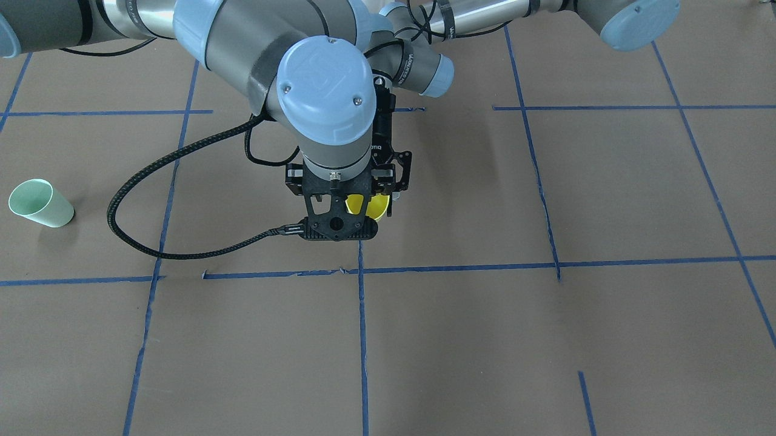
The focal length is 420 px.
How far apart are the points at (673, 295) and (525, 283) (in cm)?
29.9
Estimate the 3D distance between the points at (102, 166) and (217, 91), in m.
0.301
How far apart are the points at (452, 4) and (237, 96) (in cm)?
53.9
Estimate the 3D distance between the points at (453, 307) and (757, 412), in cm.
57.3
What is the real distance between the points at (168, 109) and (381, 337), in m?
0.715
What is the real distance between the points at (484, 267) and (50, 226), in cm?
86.9
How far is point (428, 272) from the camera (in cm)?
83.9
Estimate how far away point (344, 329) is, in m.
0.787
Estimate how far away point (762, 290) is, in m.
0.852
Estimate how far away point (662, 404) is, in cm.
75.6
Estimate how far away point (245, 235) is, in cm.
85.3
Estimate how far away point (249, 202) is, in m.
0.885
